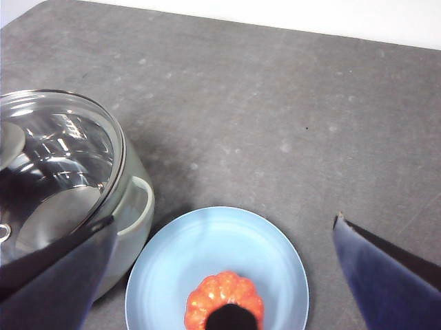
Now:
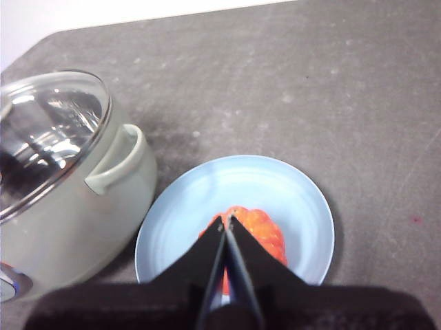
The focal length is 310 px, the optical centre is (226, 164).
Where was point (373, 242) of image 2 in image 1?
[338, 318]
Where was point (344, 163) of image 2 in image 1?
[326, 232]
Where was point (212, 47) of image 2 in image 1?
[220, 67]
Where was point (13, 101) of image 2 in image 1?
[18, 114]
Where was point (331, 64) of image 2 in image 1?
[331, 120]
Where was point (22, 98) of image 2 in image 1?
[28, 113]
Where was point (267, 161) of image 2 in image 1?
[259, 219]
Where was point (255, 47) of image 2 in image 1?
[262, 79]
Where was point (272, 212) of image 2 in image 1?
[256, 272]
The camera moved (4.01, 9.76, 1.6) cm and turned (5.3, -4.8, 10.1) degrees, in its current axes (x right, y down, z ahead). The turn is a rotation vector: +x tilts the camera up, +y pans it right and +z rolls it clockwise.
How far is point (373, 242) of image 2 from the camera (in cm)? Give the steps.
Same point in image 1: (338, 318)
Lens distortion: small
Corrected for the turn = (338, 318) rotated by (-5.3, 4.8, -10.1) degrees = (406, 336)
Disparity in y = 336 - 242 = 94 px
Pixels from centre = 336 - 164 = 172 px
Depth = (focal length * move down - pixels from centre * move ahead) / disparity = (310 * 9.76 - 172 * 1.6) / 94 = (3025.6 - 275.2) / 94 = 2750.4 / 94 = 29.3 cm
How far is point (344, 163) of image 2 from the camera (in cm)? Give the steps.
Same point in image 1: (326, 232)
Lens distortion: small
Corrected for the turn = (326, 232) rotated by (-5.3, 4.8, -10.1) degrees = (372, 243)
Disparity in y = 243 - 163 = 80 px
Pixels from centre = 243 - 164 = 79 px
Depth = (focal length * move down - pixels from centre * move ahead) / disparity = (310 * 9.76 - 79 * 1.6) / 80 = (3025.6 - 126.4) / 80 = 2899.2 / 80 = 36.2 cm
